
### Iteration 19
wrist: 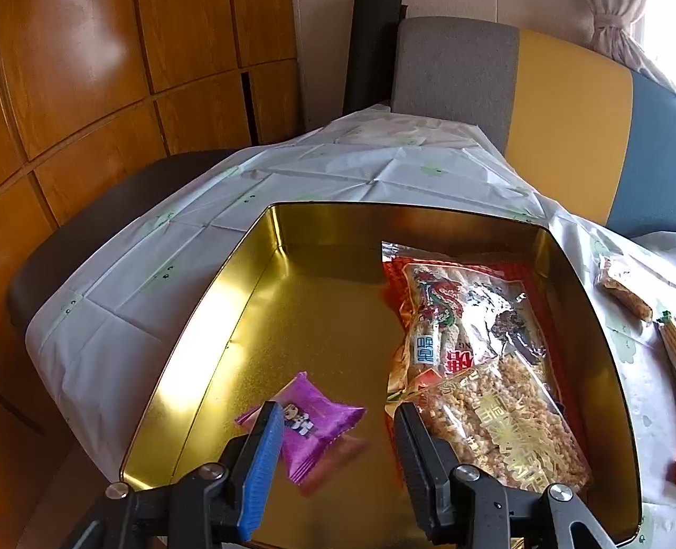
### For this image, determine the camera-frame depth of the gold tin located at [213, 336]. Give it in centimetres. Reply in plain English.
The depth is 22.0 centimetres.


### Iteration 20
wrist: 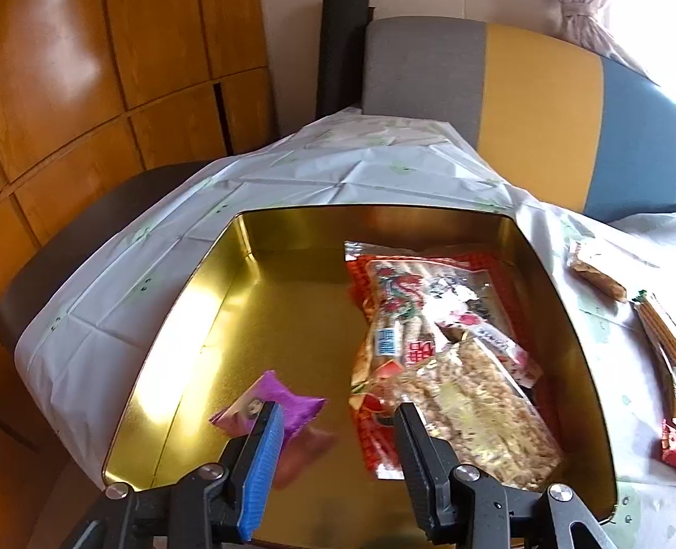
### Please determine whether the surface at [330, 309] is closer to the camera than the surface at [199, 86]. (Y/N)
Y.


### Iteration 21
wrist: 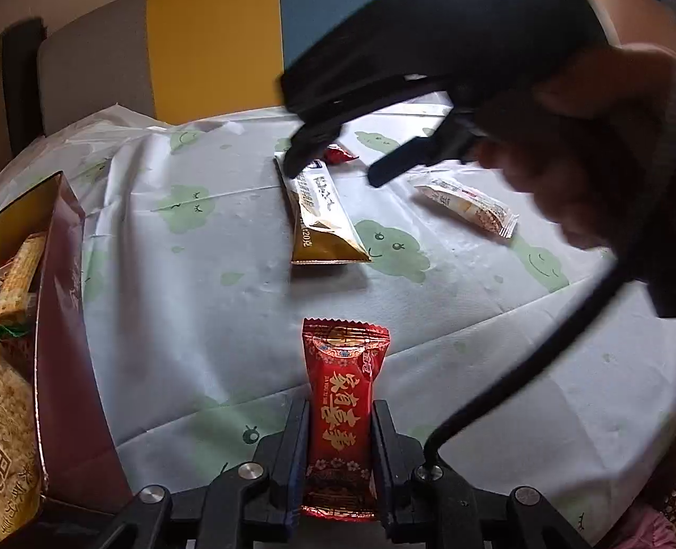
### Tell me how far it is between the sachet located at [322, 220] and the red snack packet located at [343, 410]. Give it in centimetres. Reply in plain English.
Estimated: 12.2 centimetres.


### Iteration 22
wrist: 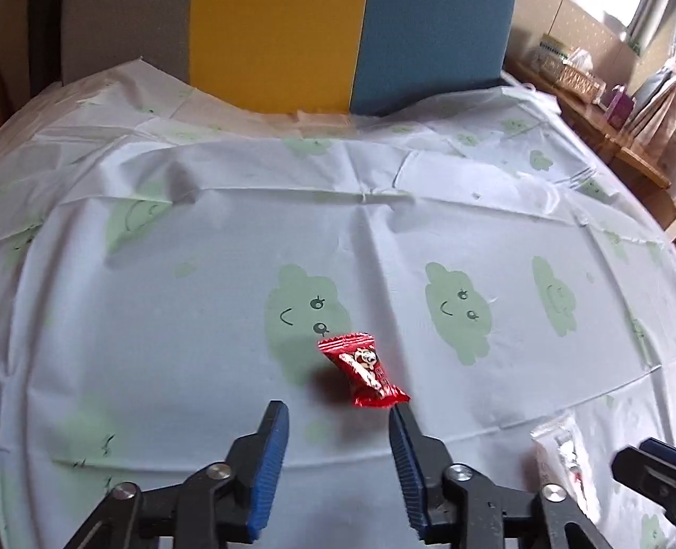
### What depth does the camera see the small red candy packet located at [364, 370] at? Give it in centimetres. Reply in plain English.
14.0 centimetres.


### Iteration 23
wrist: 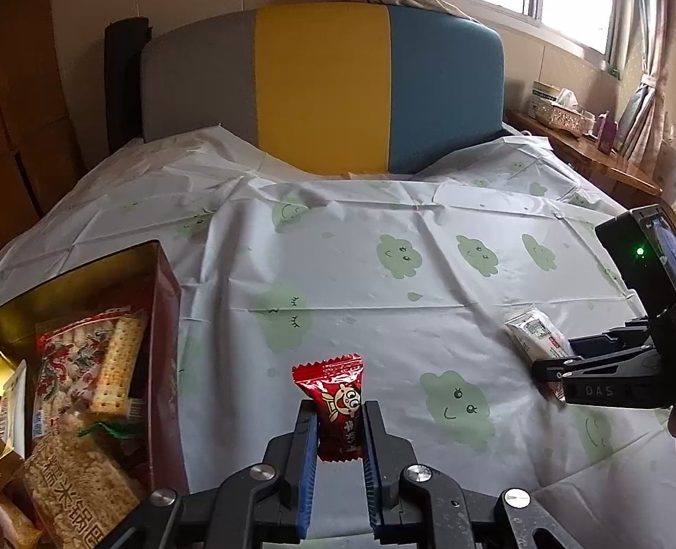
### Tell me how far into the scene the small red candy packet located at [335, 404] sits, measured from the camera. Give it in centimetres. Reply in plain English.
It's 10.3 centimetres away.

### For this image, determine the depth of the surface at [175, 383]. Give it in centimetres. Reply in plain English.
Roughly 18.7 centimetres from the viewpoint.

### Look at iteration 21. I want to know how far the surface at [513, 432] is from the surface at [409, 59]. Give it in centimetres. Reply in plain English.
I'd say 15.8 centimetres.

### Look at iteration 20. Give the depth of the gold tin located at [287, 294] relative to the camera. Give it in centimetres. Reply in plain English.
It's 28.4 centimetres away.


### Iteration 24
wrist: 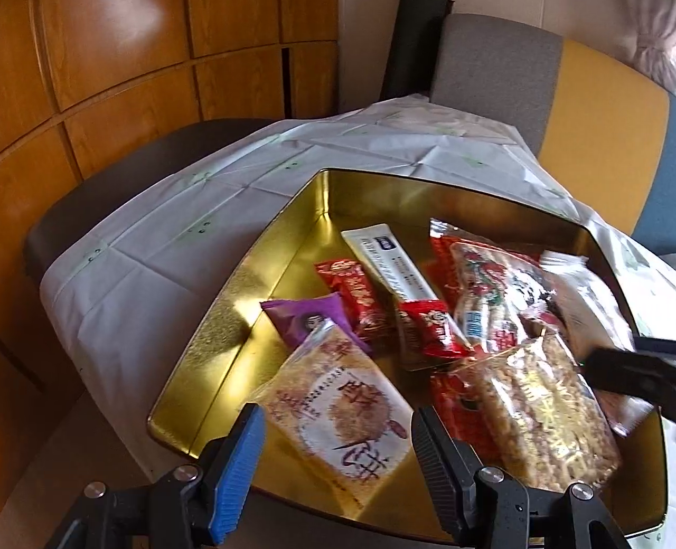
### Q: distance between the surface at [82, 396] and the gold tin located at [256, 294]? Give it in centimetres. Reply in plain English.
Roughly 91.5 centimetres in a straight line.

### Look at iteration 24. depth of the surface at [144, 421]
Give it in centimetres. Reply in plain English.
It's roughly 17.1 centimetres from the lens.

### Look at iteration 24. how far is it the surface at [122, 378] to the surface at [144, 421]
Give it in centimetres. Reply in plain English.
It comes to 4.3 centimetres.

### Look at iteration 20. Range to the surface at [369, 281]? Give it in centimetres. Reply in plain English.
Depth: 26.1 centimetres.

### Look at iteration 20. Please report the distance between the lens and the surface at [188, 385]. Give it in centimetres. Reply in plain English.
Close to 21.5 centimetres.

